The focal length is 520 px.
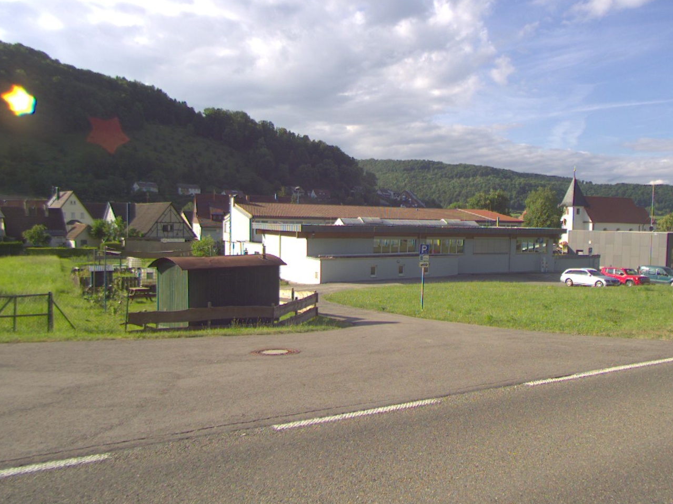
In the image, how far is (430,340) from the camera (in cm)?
931

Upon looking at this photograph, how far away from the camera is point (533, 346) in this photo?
27.7ft

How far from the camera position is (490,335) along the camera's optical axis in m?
10.3

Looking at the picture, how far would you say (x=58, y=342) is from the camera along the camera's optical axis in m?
9.35

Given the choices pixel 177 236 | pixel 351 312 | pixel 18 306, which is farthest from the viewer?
pixel 177 236

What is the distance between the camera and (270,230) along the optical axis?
54479mm

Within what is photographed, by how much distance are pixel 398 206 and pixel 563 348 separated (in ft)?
227

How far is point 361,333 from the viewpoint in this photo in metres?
10.6

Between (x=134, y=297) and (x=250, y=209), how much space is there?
112ft

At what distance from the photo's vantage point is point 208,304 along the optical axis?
14160 mm

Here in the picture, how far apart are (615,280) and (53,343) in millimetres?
35628

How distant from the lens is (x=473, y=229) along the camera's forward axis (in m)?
54.5

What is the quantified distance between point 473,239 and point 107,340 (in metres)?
48.5

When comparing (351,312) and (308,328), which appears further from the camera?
(351,312)

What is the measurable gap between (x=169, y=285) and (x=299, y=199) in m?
59.2

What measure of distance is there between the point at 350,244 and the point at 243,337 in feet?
125

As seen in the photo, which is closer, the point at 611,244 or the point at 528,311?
the point at 528,311

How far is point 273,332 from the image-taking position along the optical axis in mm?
10788

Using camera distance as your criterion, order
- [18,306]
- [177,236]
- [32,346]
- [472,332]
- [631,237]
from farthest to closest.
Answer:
[177,236]
[631,237]
[18,306]
[472,332]
[32,346]

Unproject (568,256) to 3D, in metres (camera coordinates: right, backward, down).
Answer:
(27.81, -61.74, 0.56)

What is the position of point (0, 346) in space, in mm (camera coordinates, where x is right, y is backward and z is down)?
(-5754, -8980, 1556)

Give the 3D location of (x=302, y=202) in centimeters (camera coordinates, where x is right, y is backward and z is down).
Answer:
(-459, -7042, -643)

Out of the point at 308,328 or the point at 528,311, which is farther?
the point at 528,311
